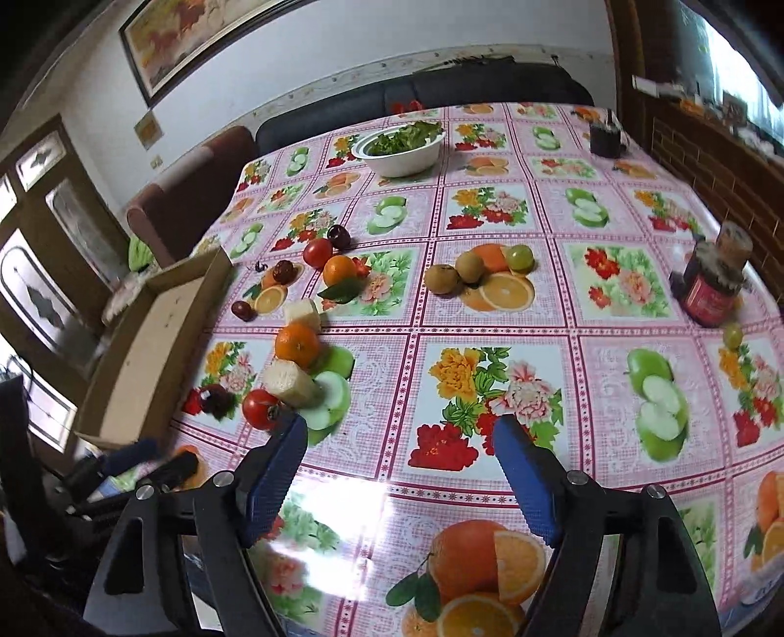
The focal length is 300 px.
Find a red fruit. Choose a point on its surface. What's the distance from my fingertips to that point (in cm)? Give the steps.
Where the fingertips would meet: at (402, 420), depth: about 12.9 cm
Red fruit: at (317, 253), depth: about 30.6 cm
Forward = object depth - fingertip depth = 30.6 - 12.9 = 17.7 cm
Right of the fingertips: about -9.0 cm
Down from the fingertips: about -12.7 cm
Straight-line distance = sqrt(forward^2 + right^2 + down^2) = sqrt(17.7^2 + (-9.0)^2 + (-12.7)^2) = 23.6 cm
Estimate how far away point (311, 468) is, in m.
0.184
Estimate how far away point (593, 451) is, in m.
0.143
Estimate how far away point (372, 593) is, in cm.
12.2
